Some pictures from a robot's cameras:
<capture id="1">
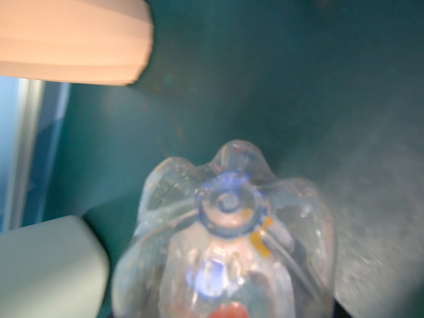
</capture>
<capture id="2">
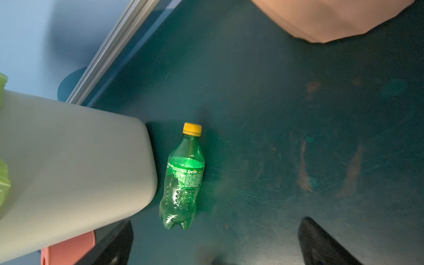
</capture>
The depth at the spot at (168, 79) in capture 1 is 29 centimeters.
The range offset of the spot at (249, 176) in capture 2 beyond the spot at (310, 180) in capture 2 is 5 centimeters.
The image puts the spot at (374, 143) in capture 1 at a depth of 16 centimeters.
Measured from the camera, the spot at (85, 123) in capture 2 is 30 centimeters away.
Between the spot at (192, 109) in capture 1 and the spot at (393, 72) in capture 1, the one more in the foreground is the spot at (393, 72) in capture 1.
